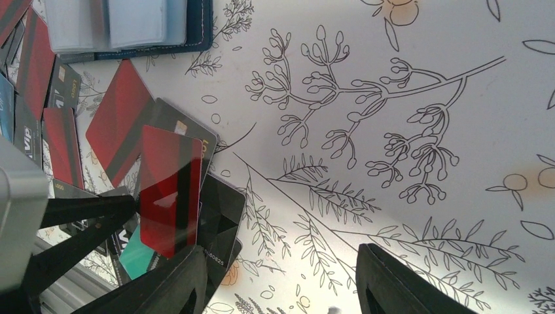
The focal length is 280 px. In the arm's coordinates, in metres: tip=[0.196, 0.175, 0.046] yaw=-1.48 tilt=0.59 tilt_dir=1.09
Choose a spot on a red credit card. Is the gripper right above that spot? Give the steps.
Red credit card: at (172, 150)
Where the gripper would land: (328, 222)
Gap right in the image ≈ -0.102 m
Gap up in the image ≈ 0.029 m
Image right, in the arm's axes = (cos(yaw), sin(yaw)) = (cos(-1.48), sin(-1.48)) = (0.091, -0.996)
Image up, in the arm's axes = (-sin(yaw), cos(yaw)) = (0.996, 0.091)
Move = gap right × image right + gap up × image up = -0.102 × (0.091, -0.996) + 0.029 × (0.996, 0.091) = (0.020, 0.104) m
Target = tip + move = (0.196, 0.175) + (0.020, 0.104) = (0.216, 0.279) m
Length of the move = √(0.020² + 0.104²) = 0.106 m
Lined up (within 0.02 m)? 0.106 ≥ 0.02, so no
